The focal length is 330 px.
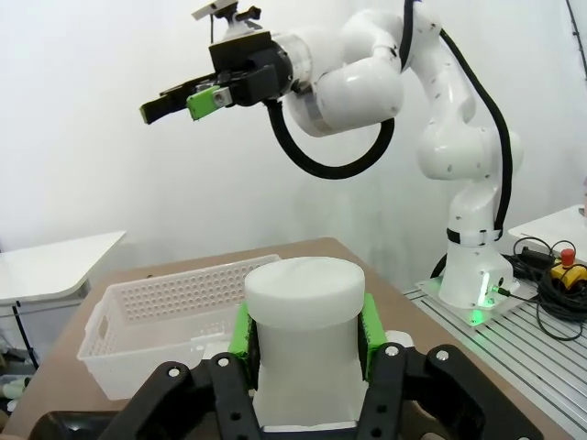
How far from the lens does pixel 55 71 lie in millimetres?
1015

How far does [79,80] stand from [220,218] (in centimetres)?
84.0

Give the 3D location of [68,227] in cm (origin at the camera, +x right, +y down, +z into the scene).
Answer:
(-95.0, 1.3, 118.2)

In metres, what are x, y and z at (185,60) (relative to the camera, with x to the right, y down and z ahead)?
(-0.414, -0.636, 1.130)

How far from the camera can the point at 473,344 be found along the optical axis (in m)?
0.546

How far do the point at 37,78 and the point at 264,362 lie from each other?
1.536 meters

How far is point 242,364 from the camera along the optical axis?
10.9 cm

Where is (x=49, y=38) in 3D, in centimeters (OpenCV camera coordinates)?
(-103.5, -79.3, 96.5)

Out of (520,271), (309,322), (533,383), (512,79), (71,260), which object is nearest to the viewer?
(309,322)

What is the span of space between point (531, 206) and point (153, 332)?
6.655ft

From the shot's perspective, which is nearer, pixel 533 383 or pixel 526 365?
pixel 533 383

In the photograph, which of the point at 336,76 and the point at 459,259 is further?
the point at 459,259

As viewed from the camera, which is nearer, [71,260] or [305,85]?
[305,85]

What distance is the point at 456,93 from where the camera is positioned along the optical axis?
61.1 centimetres

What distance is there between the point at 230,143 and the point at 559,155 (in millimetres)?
1958

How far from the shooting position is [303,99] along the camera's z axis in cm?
47.3

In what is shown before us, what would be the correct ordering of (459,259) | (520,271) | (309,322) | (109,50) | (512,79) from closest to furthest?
(309,322) → (459,259) → (520,271) → (109,50) → (512,79)

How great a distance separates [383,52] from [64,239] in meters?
1.379

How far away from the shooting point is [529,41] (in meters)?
1.356

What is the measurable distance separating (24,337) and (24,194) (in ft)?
2.804

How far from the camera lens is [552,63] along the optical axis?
141.9cm

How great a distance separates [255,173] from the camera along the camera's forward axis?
4.328 feet

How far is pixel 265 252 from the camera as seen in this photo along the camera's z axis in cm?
77.1
